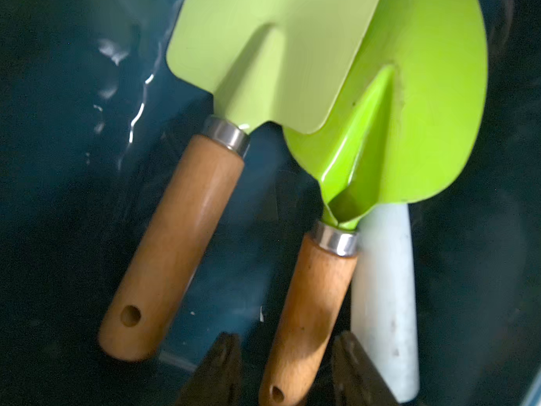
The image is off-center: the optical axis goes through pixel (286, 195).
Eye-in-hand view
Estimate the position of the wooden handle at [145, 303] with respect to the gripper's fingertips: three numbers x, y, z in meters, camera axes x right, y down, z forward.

(-0.047, -0.018, -0.010)

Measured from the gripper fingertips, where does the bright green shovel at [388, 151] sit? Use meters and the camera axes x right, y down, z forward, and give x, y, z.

(0.035, -0.065, -0.005)

